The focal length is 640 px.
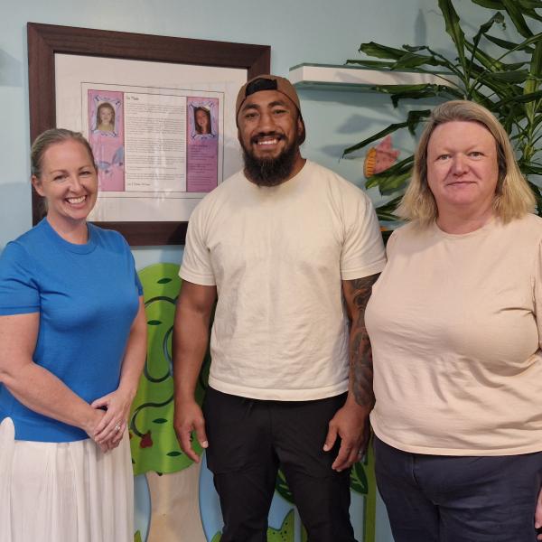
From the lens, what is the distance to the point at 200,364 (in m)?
1.99

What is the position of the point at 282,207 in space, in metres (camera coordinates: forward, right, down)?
(1.83, 0.03, -0.18)

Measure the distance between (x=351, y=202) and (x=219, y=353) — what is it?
1.90 ft

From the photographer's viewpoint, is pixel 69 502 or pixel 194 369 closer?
pixel 69 502

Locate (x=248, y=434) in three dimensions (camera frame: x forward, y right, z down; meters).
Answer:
(1.82, -0.06, 0.47)

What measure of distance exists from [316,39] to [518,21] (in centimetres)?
65

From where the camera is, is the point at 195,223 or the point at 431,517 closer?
the point at 431,517

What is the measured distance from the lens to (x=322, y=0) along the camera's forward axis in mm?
2156

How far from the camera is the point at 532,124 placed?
6.07 ft

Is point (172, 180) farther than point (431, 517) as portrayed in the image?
Yes

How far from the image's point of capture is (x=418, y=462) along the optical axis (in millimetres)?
1473

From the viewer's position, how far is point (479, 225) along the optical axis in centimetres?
148

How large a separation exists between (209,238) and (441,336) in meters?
0.76

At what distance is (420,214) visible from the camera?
157cm

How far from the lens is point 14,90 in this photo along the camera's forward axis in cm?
185

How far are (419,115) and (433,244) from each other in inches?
26.8

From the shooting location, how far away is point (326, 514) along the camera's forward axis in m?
1.85

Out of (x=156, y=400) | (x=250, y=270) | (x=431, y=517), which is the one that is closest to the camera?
(x=431, y=517)

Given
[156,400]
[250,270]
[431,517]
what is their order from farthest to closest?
[156,400] → [250,270] → [431,517]

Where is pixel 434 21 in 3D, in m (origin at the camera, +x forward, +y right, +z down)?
(2.28, 0.58, -0.89)

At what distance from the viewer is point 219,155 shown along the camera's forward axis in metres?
2.11

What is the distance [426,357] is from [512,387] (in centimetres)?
19

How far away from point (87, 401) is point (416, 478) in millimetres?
819
